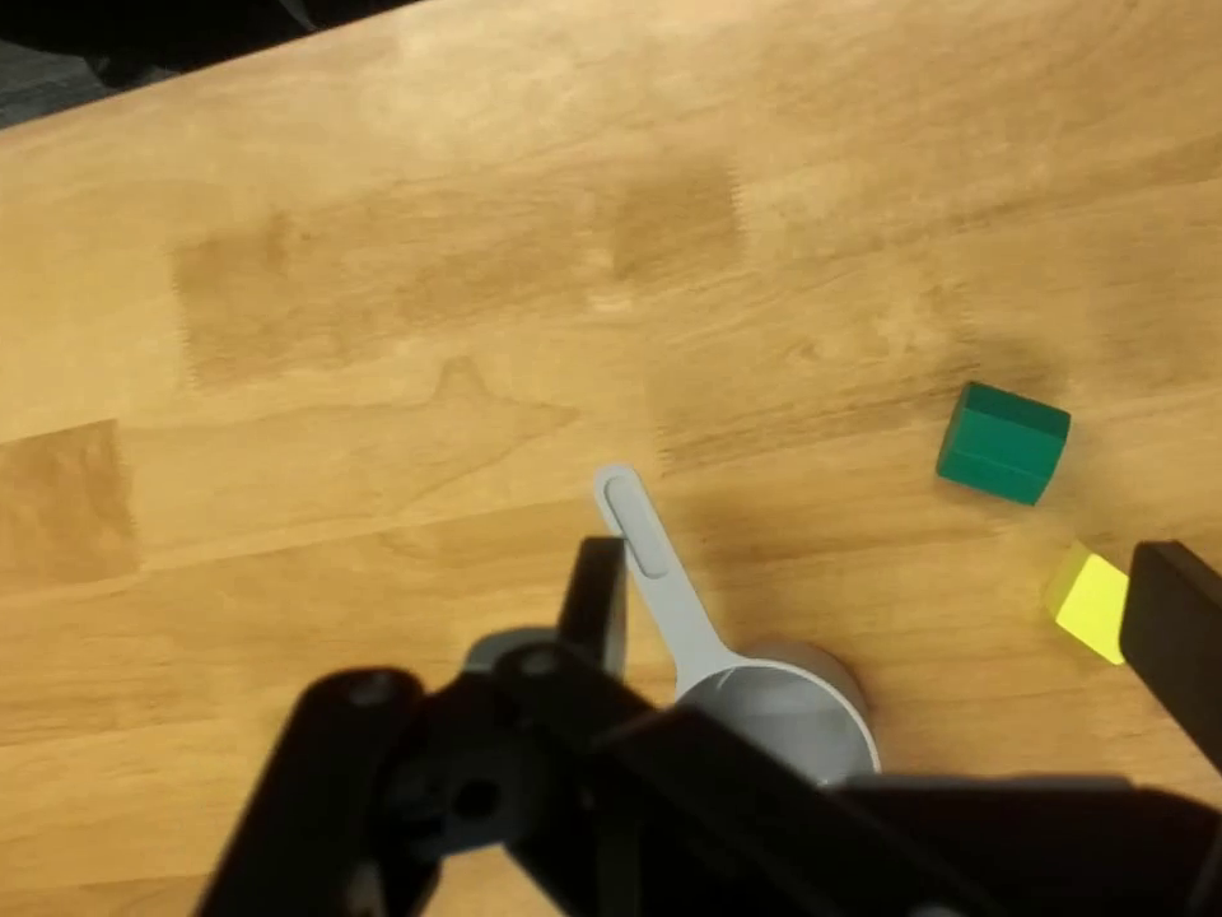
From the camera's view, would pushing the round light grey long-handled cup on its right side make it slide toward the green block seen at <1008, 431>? no
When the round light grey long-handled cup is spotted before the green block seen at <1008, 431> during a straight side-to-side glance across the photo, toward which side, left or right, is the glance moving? right
